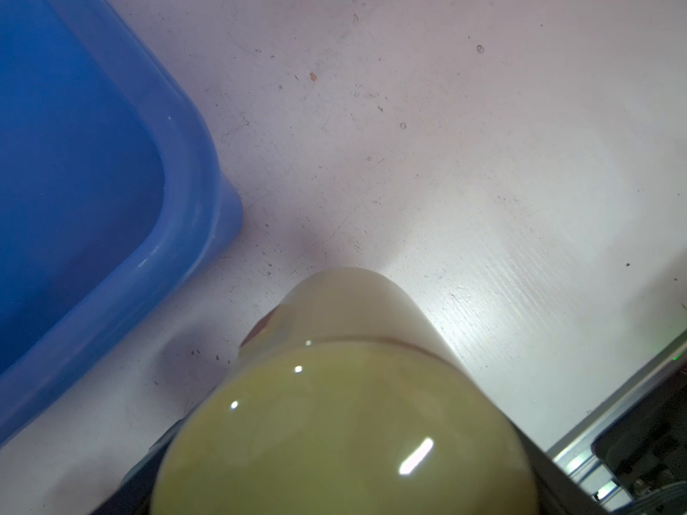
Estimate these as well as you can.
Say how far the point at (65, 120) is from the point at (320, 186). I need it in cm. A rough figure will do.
20 cm.
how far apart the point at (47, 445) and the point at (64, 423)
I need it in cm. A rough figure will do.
2 cm.
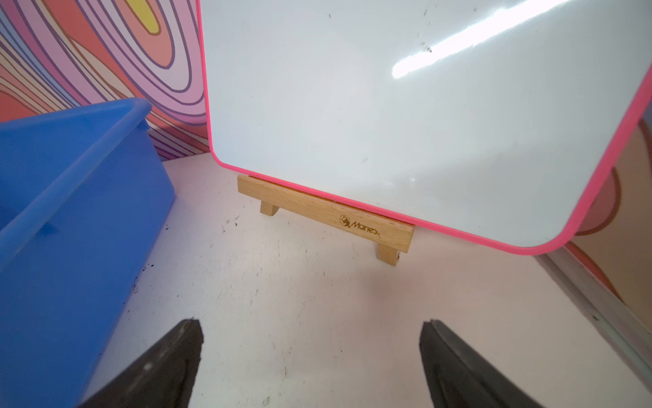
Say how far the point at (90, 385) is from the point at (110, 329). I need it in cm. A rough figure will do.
4 cm.
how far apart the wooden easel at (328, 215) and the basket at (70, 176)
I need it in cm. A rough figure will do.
22 cm.
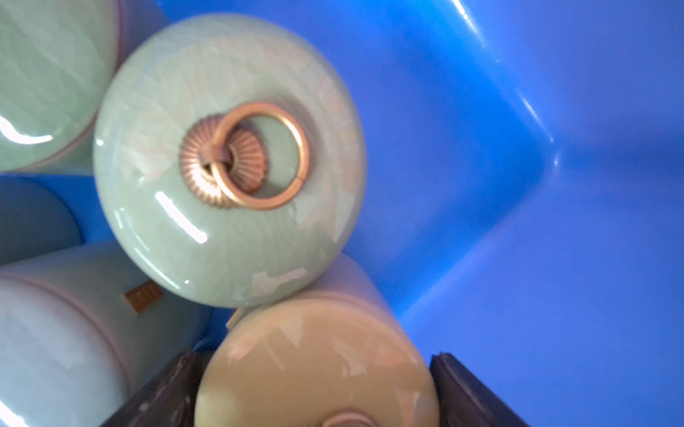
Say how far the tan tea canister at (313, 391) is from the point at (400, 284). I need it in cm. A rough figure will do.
12 cm.
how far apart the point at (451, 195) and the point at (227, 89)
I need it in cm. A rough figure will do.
15 cm.
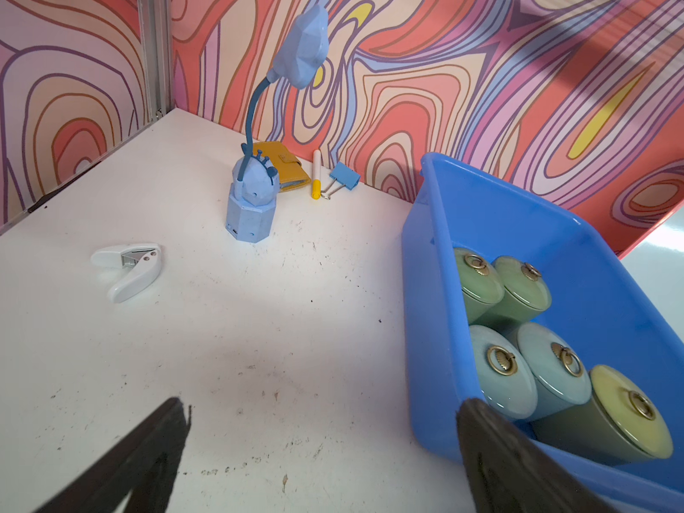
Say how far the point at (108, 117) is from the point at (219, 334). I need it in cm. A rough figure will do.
39 cm.
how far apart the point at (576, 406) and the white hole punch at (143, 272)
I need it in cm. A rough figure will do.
45 cm.
